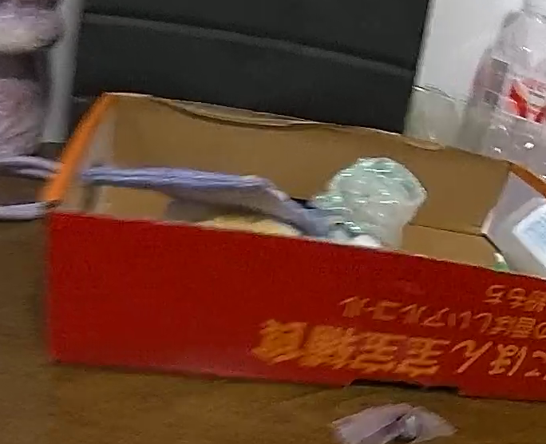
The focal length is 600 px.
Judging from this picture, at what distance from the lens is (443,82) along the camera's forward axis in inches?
22.57

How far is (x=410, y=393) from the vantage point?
0.265 meters

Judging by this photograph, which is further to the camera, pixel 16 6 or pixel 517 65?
pixel 517 65

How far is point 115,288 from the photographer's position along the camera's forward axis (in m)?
0.221

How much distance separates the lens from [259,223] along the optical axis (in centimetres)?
25.5

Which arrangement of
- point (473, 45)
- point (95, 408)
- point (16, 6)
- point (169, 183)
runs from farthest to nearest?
1. point (473, 45)
2. point (16, 6)
3. point (169, 183)
4. point (95, 408)

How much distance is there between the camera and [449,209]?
48.1 centimetres

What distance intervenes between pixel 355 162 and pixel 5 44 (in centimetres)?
27.5

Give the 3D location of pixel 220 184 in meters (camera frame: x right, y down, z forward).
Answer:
(-0.021, -0.015, 0.242)

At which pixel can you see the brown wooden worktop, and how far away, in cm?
(58,442), 19.4 cm

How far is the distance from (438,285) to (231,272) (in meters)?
0.085

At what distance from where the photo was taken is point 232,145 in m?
0.437

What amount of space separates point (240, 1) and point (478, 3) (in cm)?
26.3

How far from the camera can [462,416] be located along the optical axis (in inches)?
10.11

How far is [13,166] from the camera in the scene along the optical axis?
41.9 cm

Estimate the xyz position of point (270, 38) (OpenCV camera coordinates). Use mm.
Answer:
(1, -137, 431)

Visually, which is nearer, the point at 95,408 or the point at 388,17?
the point at 95,408

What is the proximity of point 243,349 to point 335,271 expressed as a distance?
5.1 centimetres
